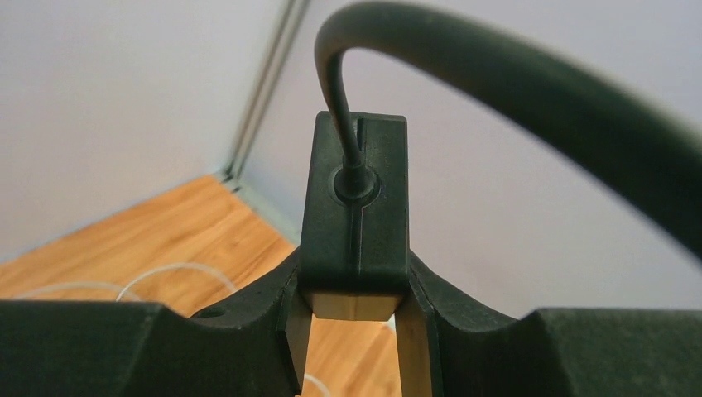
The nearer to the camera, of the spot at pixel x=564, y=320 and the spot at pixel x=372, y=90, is the spot at pixel x=564, y=320.
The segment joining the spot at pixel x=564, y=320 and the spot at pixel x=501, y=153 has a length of 53.7cm.
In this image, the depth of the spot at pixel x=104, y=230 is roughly 52.0cm.
